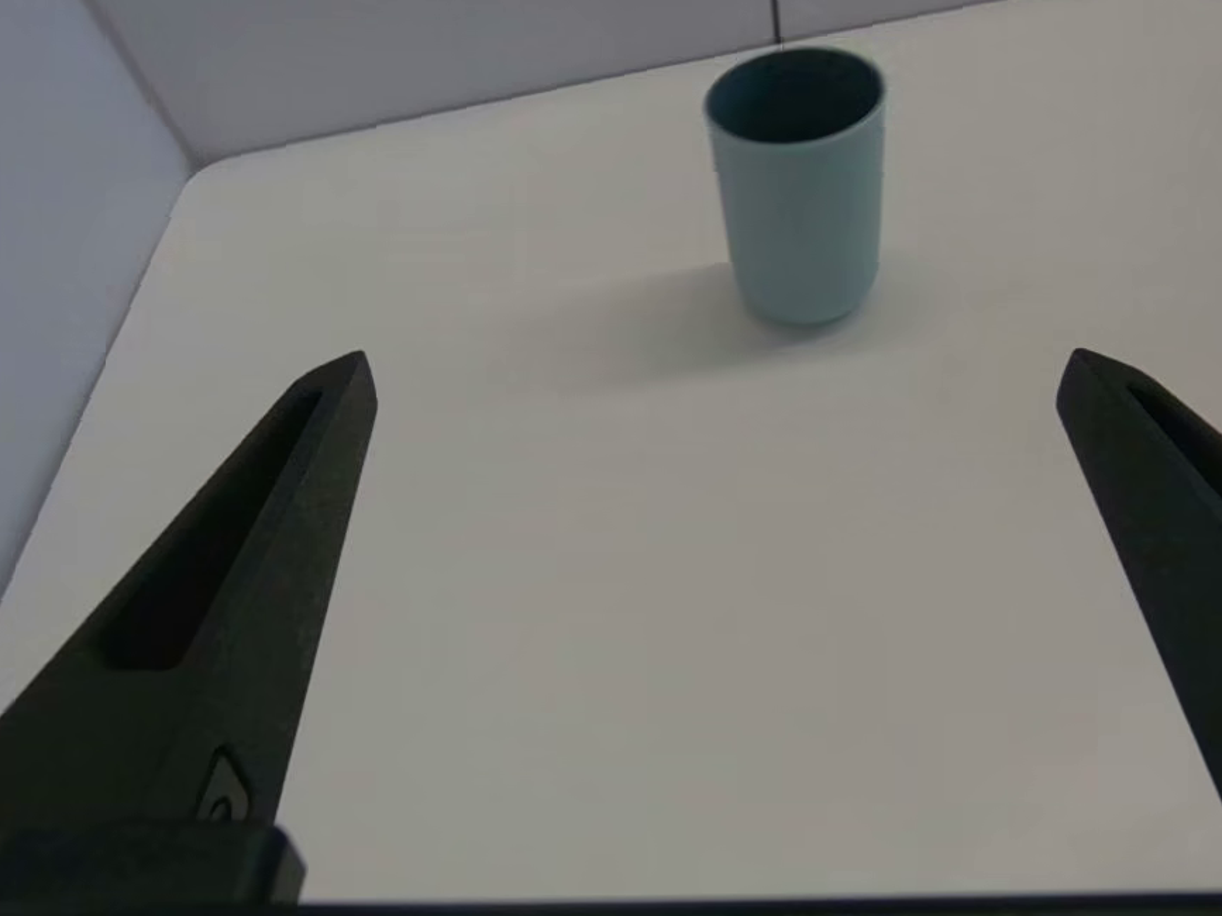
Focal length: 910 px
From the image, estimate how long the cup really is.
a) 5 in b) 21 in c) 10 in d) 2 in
a)
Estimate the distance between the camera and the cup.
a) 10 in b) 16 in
b)
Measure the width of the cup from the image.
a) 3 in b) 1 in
a)
